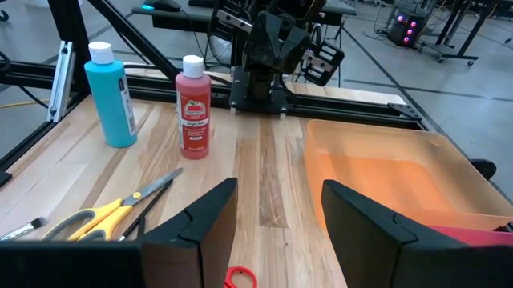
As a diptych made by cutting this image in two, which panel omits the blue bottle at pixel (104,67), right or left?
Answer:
right
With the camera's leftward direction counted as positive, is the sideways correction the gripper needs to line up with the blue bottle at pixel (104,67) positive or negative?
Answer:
positive
